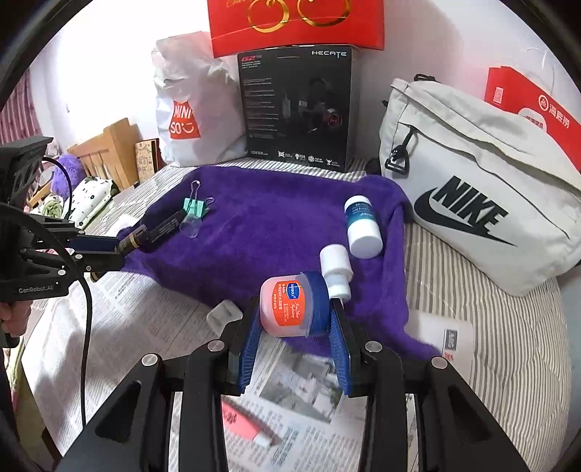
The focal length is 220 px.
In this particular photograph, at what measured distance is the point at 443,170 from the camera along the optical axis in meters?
0.210

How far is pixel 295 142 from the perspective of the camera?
38.3cm

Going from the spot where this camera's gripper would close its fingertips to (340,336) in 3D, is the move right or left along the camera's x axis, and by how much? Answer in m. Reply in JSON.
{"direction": "right", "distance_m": 0.018}

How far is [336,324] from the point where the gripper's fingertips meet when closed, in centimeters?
3.8

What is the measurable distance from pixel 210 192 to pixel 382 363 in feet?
1.145

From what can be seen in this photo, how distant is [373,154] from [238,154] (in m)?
0.286

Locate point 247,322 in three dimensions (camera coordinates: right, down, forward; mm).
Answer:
(-21, 34, 93)

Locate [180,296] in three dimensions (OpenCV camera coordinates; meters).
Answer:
(-0.125, 0.053, 0.215)

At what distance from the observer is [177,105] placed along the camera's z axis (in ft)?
1.080

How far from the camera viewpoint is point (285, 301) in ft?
0.361

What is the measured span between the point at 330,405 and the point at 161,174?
21.64 inches

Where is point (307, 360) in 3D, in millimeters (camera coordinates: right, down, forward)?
(10, 95, 169)

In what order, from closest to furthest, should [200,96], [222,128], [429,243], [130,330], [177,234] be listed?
[130,330], [429,243], [177,234], [200,96], [222,128]

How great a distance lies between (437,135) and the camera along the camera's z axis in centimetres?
20.7

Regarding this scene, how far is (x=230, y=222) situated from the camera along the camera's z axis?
289 millimetres

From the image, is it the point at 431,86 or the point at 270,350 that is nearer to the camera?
the point at 270,350

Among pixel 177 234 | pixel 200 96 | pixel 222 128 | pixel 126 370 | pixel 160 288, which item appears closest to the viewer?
pixel 126 370

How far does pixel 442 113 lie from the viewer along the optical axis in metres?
0.194

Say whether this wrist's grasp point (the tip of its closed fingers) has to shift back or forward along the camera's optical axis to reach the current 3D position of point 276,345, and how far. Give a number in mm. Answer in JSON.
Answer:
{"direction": "forward", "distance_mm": 50}

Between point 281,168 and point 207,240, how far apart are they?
0.715 ft

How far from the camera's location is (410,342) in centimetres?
13.4

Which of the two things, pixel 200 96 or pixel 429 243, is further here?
pixel 200 96

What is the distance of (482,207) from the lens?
0.183 m

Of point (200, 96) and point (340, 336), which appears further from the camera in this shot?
point (200, 96)

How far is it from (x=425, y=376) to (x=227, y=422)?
0.459ft

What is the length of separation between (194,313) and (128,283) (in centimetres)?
11.8

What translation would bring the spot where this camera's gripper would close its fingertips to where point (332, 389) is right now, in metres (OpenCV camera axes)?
(0.029, 0.077, 0.020)
